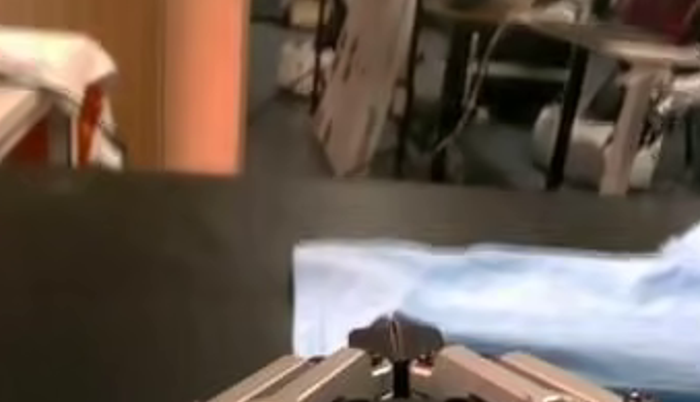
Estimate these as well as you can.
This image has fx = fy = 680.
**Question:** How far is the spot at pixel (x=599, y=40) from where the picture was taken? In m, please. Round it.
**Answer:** 1.75 meters

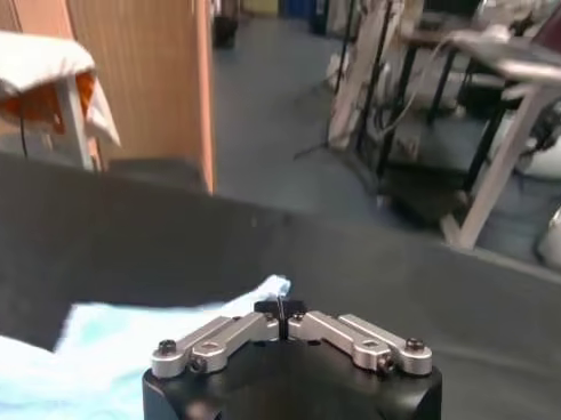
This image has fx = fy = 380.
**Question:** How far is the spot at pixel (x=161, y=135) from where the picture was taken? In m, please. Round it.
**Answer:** 1.90 meters

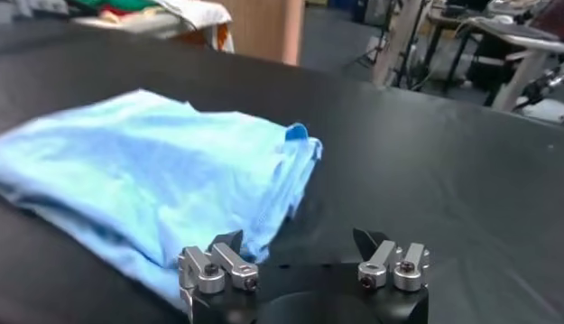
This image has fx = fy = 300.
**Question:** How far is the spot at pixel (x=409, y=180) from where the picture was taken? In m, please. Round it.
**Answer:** 0.34 meters

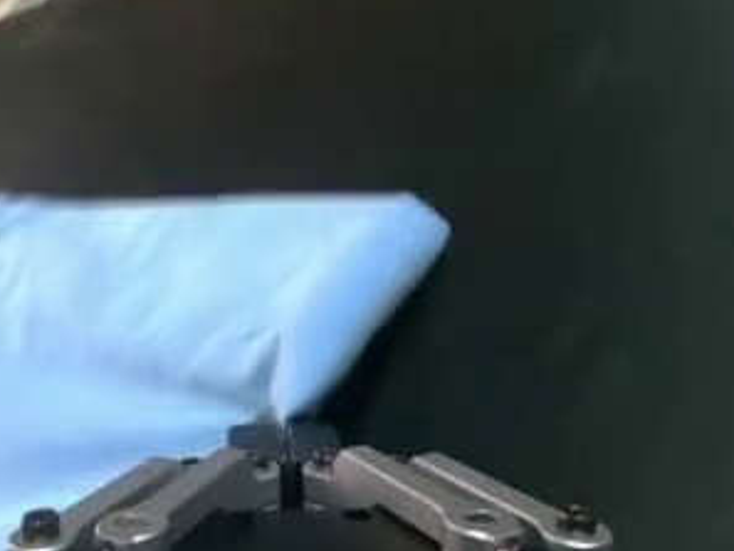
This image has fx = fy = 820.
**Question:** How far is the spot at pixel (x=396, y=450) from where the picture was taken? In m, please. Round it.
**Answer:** 0.24 meters

